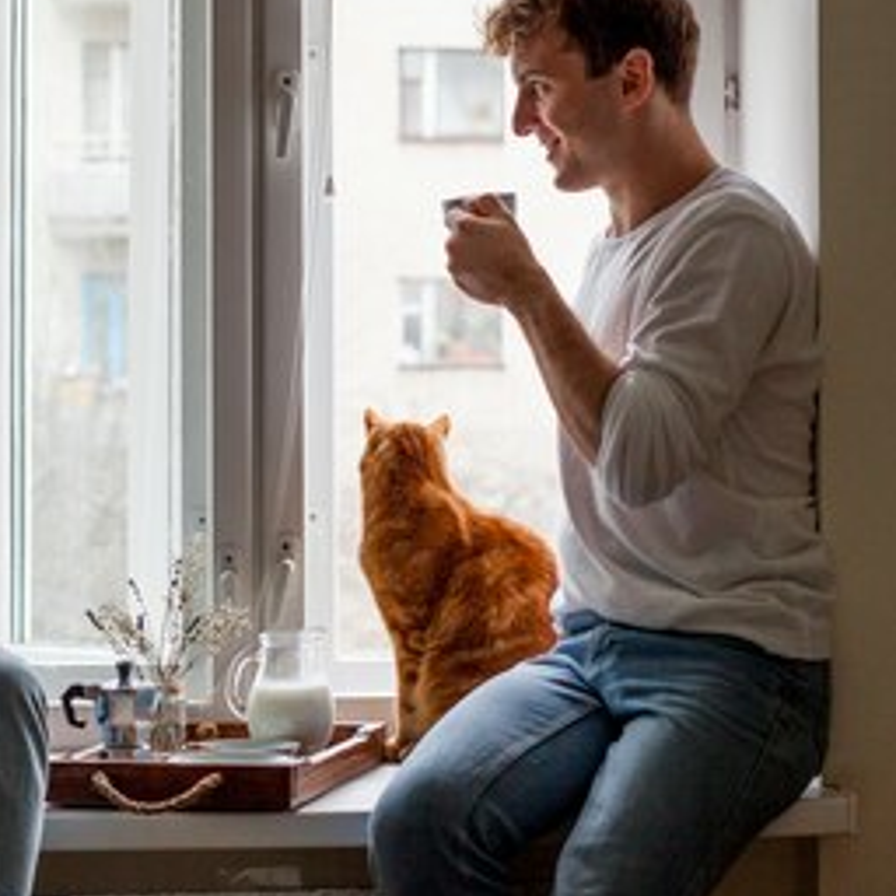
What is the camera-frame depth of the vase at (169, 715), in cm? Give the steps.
Opposite edges: (172, 686), (169, 752)
Physical size across the line of sight ≈ 6.5 cm
Size in the image = √((172 − 169)² + (752 − 686)²) = 66 px
Focal length ≈ 2430 px
Depth = focal length × physical size ÷ size in the image = 2430 × 6.5 ÷ 66 = 239.3 cm
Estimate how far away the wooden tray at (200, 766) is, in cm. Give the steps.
Opposite edges: (48, 793), (390, 759)
Physical size across the line of sight ≈ 31.7 cm
Size in the image = √((390 − 48)² + (793 − 759)²) = 344 px
Depth = focal length × physical size ÷ size in the image = 2430 × 31.7 ÷ 344 = 223.9 cm
